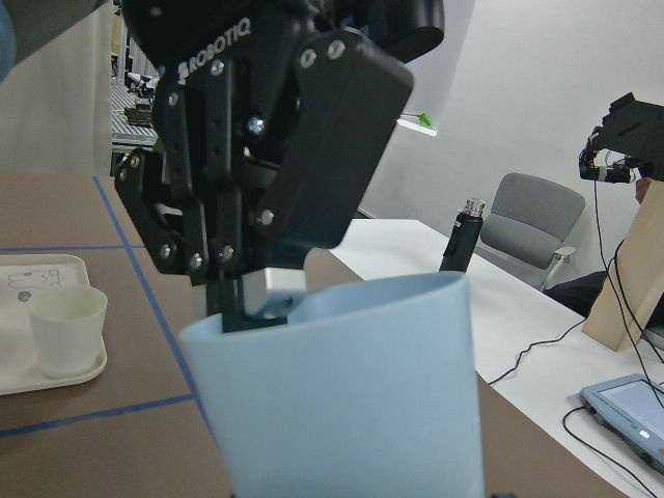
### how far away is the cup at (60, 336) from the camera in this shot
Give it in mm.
Depth: 495 mm.

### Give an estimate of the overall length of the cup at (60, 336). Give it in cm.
9.9 cm end to end.

